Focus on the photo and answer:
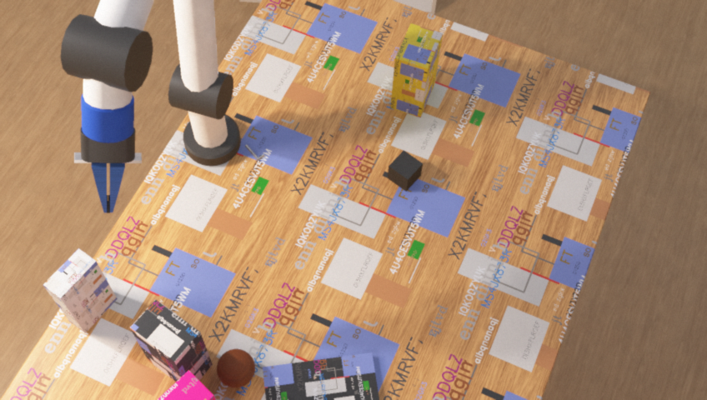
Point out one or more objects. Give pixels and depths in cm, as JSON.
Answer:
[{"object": "ball", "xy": [235, 368], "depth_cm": 151.8}, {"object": "box", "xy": [171, 342], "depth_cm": 143.2}]

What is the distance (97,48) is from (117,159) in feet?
0.633

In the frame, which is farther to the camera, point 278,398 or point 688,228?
point 688,228

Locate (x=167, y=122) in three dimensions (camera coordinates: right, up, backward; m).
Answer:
(-0.580, 0.240, -2.779)

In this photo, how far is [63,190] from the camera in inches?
104.63

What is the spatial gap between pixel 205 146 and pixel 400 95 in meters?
0.404

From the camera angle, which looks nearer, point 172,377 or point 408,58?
point 172,377

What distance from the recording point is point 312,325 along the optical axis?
162.6 cm

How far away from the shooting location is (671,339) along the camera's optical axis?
2466 millimetres

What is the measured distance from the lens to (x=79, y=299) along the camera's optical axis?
152.3cm

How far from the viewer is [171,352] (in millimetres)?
1424

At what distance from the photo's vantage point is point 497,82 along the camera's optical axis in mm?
1896

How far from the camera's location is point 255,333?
1.617 metres

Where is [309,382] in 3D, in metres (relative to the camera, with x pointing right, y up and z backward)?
(-0.077, -0.319, -1.564)

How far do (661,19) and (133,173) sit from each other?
1.813 metres

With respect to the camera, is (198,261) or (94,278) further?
(198,261)

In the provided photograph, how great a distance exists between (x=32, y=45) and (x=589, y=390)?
2034 mm

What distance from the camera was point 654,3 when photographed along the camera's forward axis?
304.9 cm
